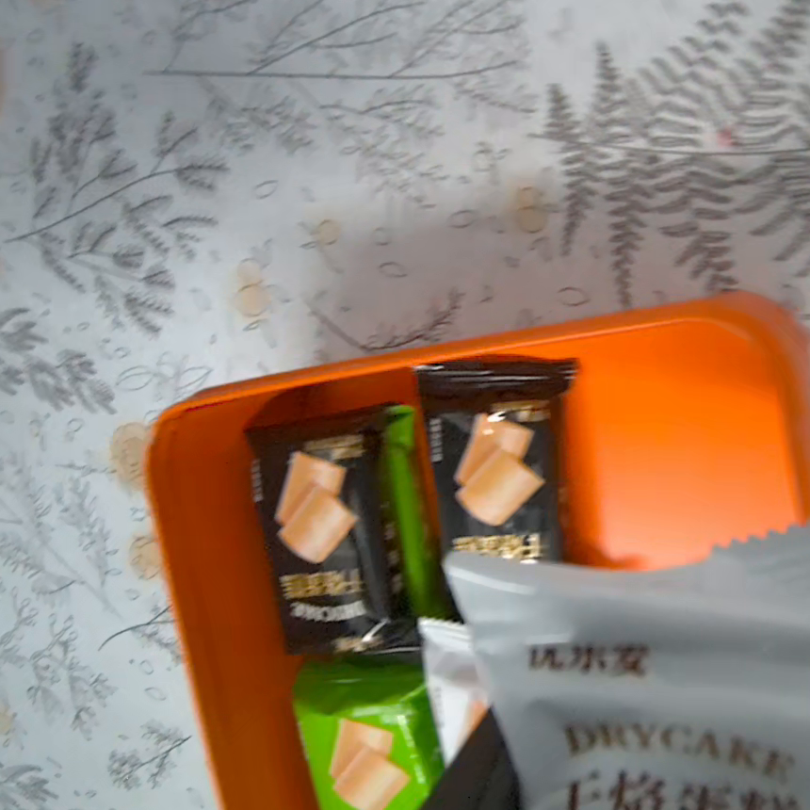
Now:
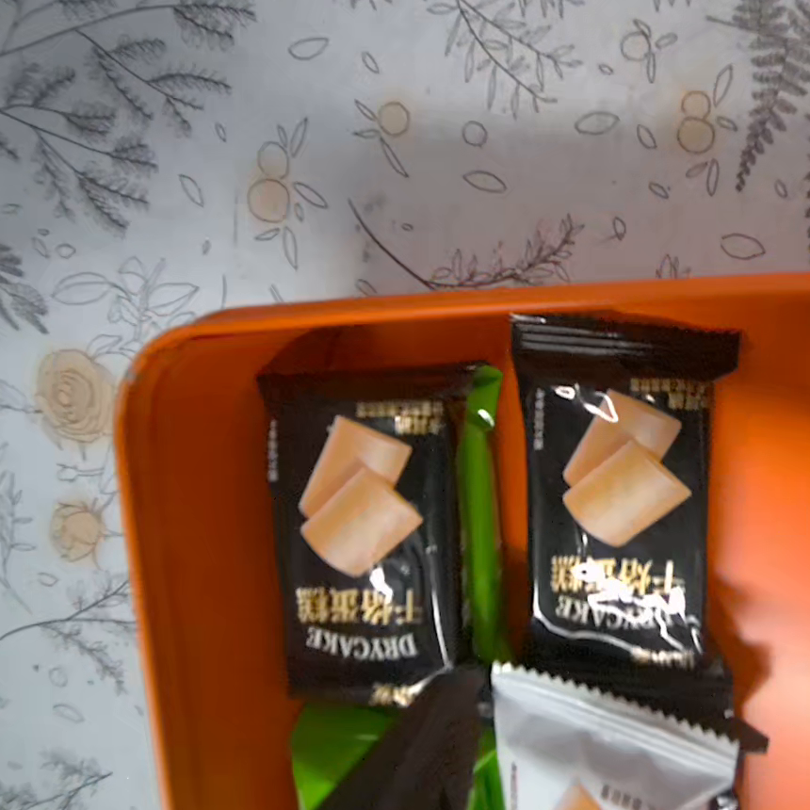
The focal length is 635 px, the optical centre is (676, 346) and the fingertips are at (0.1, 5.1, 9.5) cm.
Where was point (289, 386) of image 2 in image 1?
[267, 434]
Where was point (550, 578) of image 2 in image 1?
[454, 553]
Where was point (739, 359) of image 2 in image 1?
[575, 379]
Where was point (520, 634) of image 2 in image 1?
[451, 598]
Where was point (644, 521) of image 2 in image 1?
[513, 505]
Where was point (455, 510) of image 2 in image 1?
[379, 510]
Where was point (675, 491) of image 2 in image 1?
[532, 481]
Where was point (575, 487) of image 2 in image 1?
[465, 485]
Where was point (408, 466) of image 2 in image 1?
[344, 482]
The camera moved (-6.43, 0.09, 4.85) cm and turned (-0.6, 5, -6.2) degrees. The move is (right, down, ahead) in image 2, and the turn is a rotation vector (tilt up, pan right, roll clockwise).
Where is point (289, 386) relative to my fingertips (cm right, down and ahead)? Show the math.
Same point in image 1: (267, 434)
Lens distortion: small
With the camera's turn undone = (267, 434) rotated by (0.6, -5, 6.2) degrees = (177, 382)
Disparity in x = 177 − 289 = -112 px
Pixels from centre = 177 − 676 = -499 px
Depth = (focal length × move right − pixels from centre × move ahead) ÷ disparity = (635 × (-6.43) − (-499) × 4.85) ÷ (-112) = (-4083.05 − (-2420.15)) ÷ (-112) = -1662.9 ÷ (-112) = 14.8 cm
Right of the camera = (x − centre x) × depth ÷ focal length = (289 − 676) × 14.8 ÷ 635 = -9.0 cm
Down from the camera = (y − centre y) × depth ÷ focal length = (386 − 346) × 14.8 ÷ 635 = 0.9 cm
Offset = (right, down, depth) − fingertips = (-9.0, 0.9, 14.8) − (0.1, 5.1, 9.5) = (-9.1, -4.2, 5.3) cm
Between the fingers? no
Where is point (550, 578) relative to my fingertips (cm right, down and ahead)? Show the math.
Same point in image 1: (454, 553)
Lens distortion: small
With the camera's turn undone = (454, 553) rotated by (0.6, -5, 6.2) degrees = (369, 524)
Disparity in x = 369 − 550 = -181 px
Pixels from centre = 369 − 676 = -307 px
Depth = (focal length × move right − pixels from centre × move ahead) ÷ disparity = (635 × (-6.43) − (-307) × 4.85) ÷ (-181) = (-4083.05 − (-1488.95)) ÷ (-181) = -2594.1 ÷ (-181) = 14.3 cm
Right of the camera ≈ -2.8 cm
Down from the camera ≈ 4.9 cm
Offset = (right, down, depth) − fingertips = (-2.8, 4.9, 14.3) − (0.1, 5.1, 9.5) = (-2.9, -0.2, 4.8) cm
Between the fingers? no
